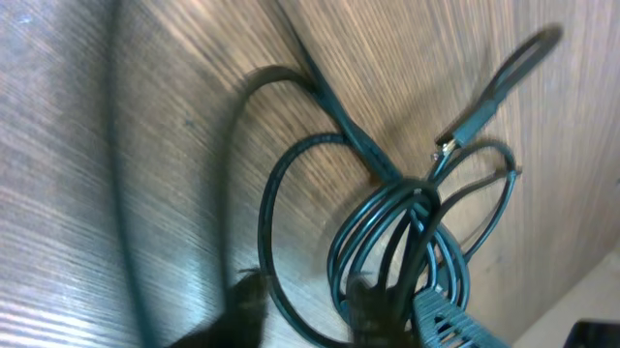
Query: depth of pixel (74,48)
(Unit: mm) Answer in JSON.
Result: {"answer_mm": 99}
Query: depth of pixel (586,272)
(Unit: mm) Answer in JSON.
Result: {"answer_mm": 657}
Query: depth of pixel (468,225)
(Unit: mm) Answer in JSON.
Result: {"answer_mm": 293}
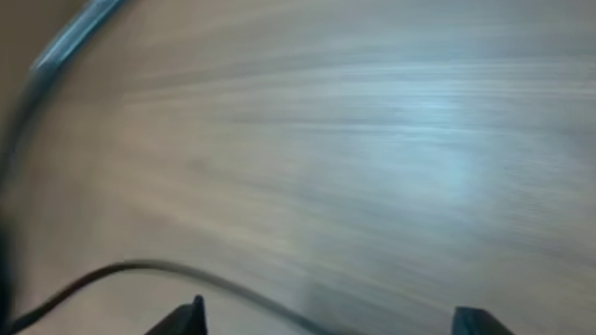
Query: depth of pixel (323,65)
(Unit: mm) Answer in JSON.
Result: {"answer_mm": 416}
Query: depth of pixel (219,182)
(Unit: mm) Answer in JSON.
Result: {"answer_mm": 491}
Query: depth of pixel (496,102)
(Unit: mm) Answer in JSON.
Result: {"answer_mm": 300}
